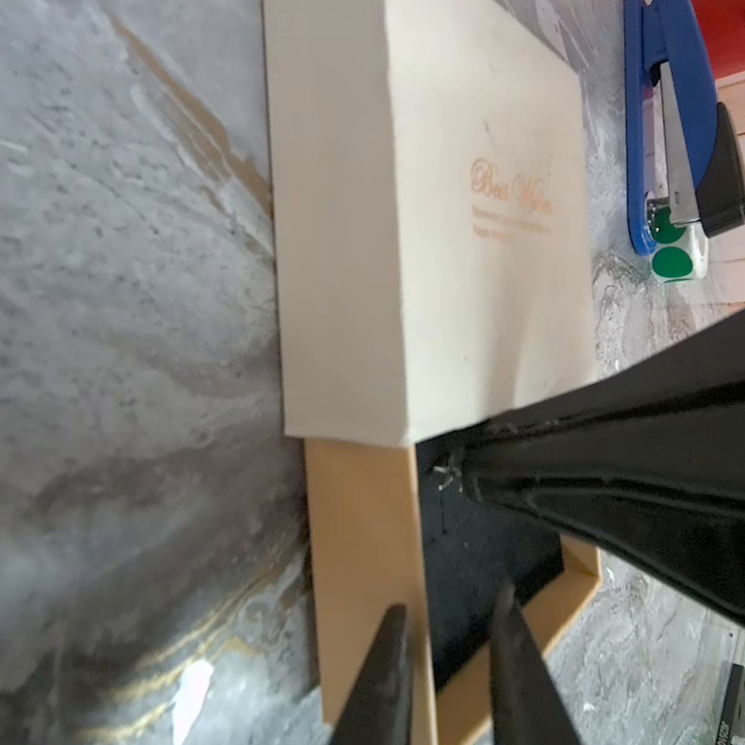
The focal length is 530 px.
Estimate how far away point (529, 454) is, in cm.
11.0
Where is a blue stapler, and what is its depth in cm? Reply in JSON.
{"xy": [701, 204], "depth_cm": 29.7}
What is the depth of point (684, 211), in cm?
30.5
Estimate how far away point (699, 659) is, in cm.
39.9
